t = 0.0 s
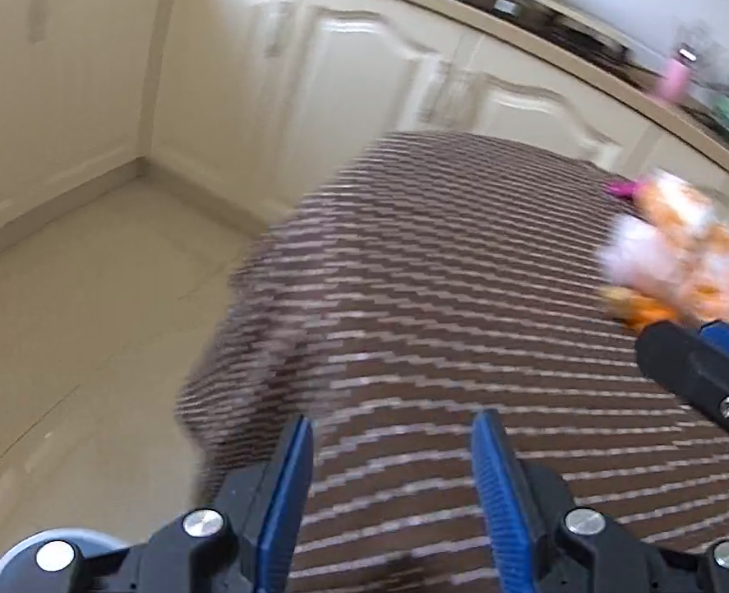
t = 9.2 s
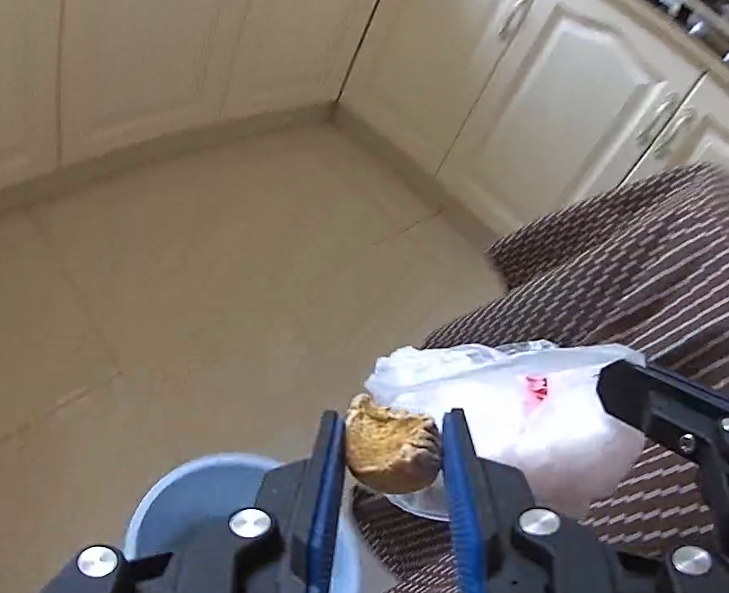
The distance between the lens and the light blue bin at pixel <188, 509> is 53.8 cm.
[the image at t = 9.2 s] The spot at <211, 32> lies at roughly 95.6 cm from the camera.
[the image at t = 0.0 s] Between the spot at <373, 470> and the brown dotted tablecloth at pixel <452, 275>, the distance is 13.2 cm.
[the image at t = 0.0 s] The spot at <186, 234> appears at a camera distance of 133.3 cm.
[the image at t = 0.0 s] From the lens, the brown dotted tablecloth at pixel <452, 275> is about 28.1 cm away.
